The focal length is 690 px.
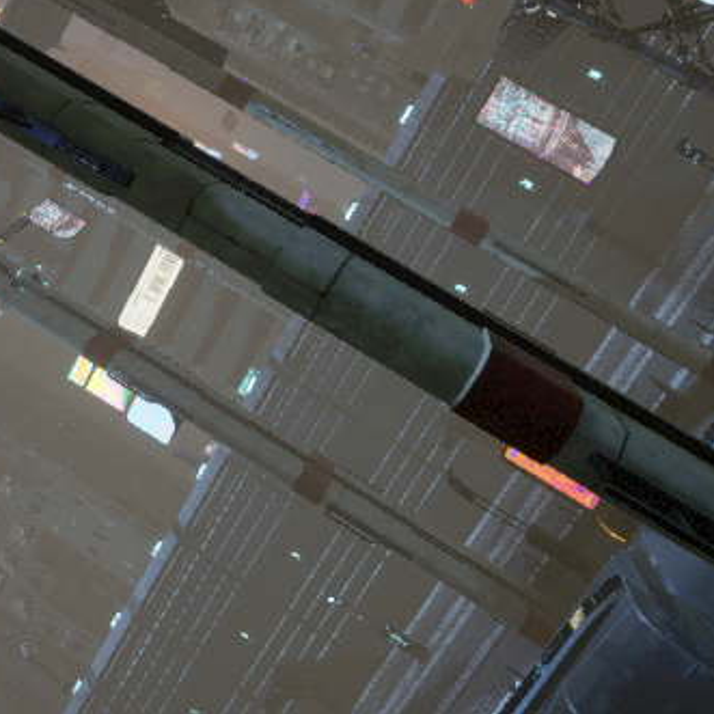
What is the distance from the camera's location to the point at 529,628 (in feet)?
84.8

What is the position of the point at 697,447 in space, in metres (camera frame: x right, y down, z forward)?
(3.85, 0.94, 8.40)

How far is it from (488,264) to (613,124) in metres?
8.97

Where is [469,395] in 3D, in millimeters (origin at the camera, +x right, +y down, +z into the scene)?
(1150, 343, 7448)

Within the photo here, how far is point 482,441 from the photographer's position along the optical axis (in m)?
37.0

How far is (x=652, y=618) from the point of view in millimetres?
15288

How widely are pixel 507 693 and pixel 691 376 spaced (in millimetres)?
12460

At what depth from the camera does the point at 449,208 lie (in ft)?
72.7

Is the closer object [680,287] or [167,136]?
[167,136]

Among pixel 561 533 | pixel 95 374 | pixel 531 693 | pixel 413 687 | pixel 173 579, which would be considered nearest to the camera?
pixel 531 693

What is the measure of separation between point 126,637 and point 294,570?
12.0 metres

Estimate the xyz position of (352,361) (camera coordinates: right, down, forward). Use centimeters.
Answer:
(-30, -2, 3755)

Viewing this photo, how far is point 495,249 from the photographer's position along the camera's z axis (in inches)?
880

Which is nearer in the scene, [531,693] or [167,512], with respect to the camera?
[531,693]

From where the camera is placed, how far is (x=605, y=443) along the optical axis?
7468 mm

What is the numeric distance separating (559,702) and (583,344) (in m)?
17.0

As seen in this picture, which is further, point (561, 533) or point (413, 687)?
point (413, 687)

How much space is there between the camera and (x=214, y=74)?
71.1 feet

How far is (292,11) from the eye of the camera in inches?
1726

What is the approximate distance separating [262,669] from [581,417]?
4047 cm

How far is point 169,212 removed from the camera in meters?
7.34

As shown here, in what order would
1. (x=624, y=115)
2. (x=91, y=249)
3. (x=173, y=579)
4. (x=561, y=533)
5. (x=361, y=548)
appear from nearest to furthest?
(x=561, y=533) → (x=624, y=115) → (x=361, y=548) → (x=173, y=579) → (x=91, y=249)

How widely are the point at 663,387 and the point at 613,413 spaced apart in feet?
61.7
